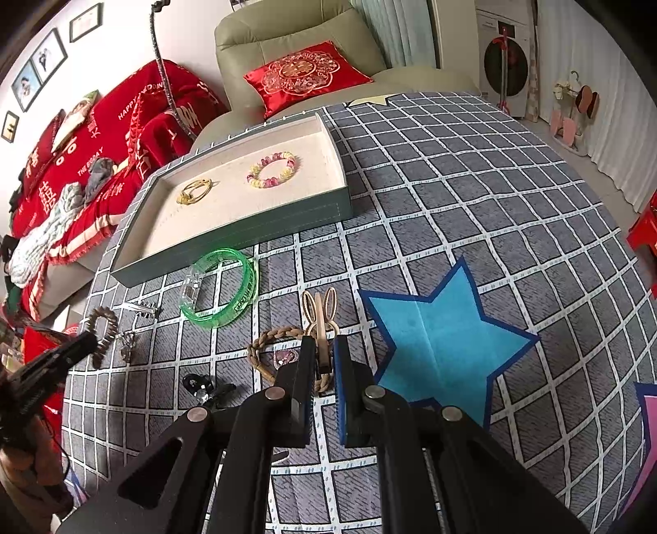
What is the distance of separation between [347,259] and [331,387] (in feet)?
0.32

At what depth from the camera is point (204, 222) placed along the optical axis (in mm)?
268

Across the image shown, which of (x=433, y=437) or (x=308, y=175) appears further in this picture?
(x=308, y=175)

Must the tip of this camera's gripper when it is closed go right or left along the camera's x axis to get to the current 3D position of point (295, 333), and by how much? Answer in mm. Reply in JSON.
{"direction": "left", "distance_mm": 19}

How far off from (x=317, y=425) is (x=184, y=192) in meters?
0.36

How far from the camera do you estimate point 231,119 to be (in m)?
0.70

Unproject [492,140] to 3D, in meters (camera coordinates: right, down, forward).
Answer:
(0.235, -0.193, 0.248)

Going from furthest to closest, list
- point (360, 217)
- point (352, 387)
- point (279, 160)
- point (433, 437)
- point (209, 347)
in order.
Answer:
point (279, 160) → point (360, 217) → point (209, 347) → point (352, 387) → point (433, 437)

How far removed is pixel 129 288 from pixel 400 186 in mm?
337

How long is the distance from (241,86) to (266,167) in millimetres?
975

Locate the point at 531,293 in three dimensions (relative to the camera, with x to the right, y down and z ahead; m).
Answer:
(0.157, 0.010, 0.141)

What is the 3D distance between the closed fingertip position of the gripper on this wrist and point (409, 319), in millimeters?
65

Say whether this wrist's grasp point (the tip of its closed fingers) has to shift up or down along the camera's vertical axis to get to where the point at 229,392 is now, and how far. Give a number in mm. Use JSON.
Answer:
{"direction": "down", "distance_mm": 43}

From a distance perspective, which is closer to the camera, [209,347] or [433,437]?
[433,437]

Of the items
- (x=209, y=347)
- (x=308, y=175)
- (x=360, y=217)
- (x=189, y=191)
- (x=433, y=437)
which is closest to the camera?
(x=433, y=437)

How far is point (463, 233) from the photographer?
18.3cm

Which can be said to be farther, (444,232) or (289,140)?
(289,140)

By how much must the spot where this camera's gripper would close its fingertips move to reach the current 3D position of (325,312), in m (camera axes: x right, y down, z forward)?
(0.001, -0.018, 0.015)

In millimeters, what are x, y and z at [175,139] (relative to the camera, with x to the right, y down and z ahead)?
(-534, -514, 704)

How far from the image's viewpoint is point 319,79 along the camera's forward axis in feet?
2.27

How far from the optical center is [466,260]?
170 millimetres

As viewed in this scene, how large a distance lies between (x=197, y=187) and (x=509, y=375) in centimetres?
41.3

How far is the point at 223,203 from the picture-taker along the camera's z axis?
10.96 inches

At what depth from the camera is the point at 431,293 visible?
16.4cm

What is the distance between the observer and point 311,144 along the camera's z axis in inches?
12.28

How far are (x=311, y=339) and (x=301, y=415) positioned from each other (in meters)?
0.05

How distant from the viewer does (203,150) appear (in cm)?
43.0
